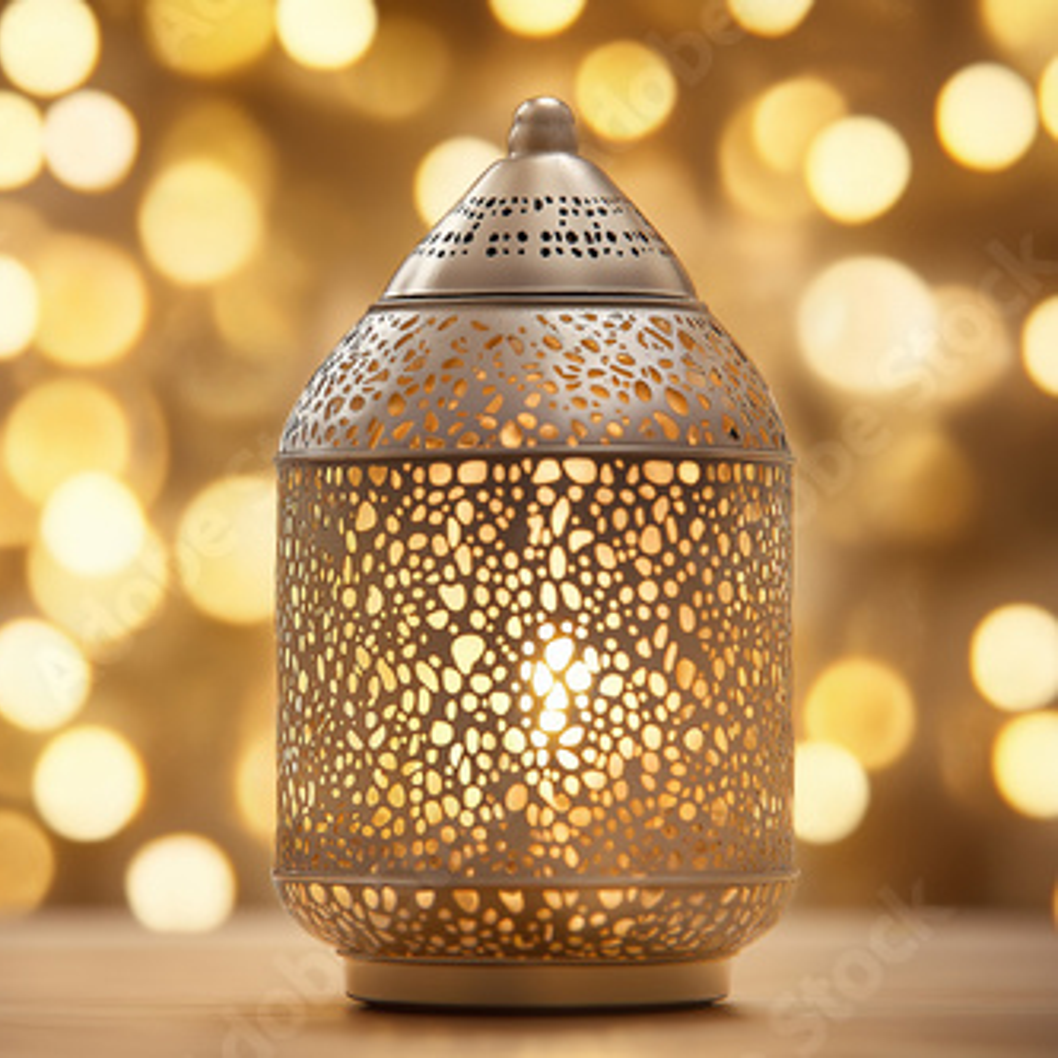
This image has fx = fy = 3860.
the metal lantern at (538, 614) breadth (inches): 5.5
physically larger of the lantern base, the metal lantern at (538, 614): metal lantern
